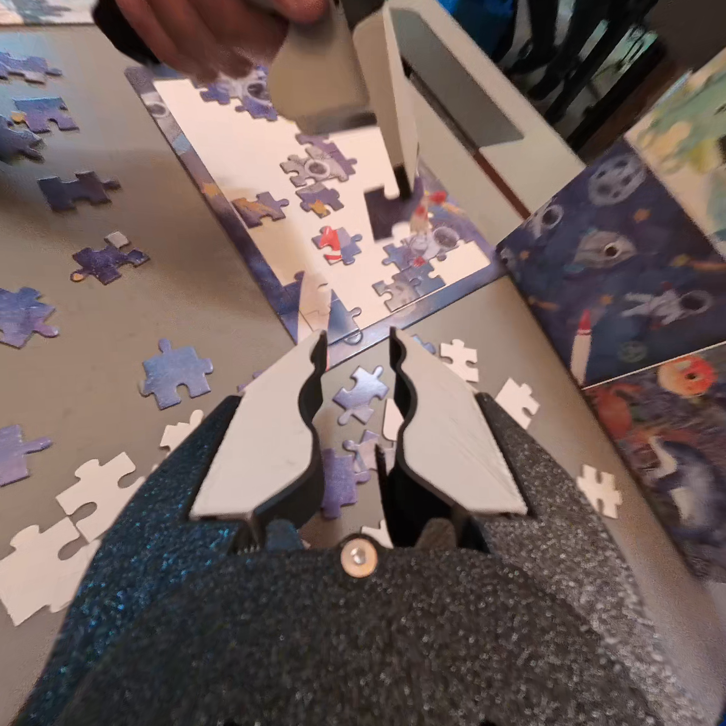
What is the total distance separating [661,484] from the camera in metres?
0.23

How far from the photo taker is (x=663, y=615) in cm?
20.5

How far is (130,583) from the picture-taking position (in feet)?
0.17

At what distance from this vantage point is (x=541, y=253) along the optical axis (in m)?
0.26

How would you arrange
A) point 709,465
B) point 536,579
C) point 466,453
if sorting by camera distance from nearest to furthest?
point 536,579
point 466,453
point 709,465

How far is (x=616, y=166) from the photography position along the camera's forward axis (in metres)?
0.21

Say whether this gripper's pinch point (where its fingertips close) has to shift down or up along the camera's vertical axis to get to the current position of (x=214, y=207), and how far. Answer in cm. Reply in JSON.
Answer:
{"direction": "up", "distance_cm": 10.0}

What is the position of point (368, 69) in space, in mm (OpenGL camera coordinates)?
(2, 118, -122)

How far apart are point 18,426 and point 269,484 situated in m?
0.17

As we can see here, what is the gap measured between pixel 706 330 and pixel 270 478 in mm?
275

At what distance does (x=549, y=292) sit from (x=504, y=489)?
249 mm

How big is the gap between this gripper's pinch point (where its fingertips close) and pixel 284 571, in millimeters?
114

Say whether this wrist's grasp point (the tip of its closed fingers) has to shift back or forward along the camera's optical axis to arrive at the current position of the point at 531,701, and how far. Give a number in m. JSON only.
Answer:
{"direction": "back", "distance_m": 0.114}

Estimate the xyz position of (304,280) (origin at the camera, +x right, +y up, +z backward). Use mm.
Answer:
(-43, 60, -224)

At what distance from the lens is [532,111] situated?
417 mm

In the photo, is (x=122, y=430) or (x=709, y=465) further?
(x=709, y=465)

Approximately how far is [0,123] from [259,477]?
0.31m

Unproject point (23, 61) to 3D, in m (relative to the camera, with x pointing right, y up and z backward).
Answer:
(-0.249, 0.221, -0.224)

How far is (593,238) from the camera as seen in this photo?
0.23 meters

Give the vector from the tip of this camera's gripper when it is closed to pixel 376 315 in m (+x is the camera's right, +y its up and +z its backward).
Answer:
(0.011, 0.021, -0.078)

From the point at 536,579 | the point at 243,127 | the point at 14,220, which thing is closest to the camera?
the point at 536,579

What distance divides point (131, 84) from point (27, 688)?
377mm

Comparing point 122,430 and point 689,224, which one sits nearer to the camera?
point 122,430

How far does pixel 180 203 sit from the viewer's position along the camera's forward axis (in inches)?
8.62

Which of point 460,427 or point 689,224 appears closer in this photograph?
point 460,427

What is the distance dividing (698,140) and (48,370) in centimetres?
39.4

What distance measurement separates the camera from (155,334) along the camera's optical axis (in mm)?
183
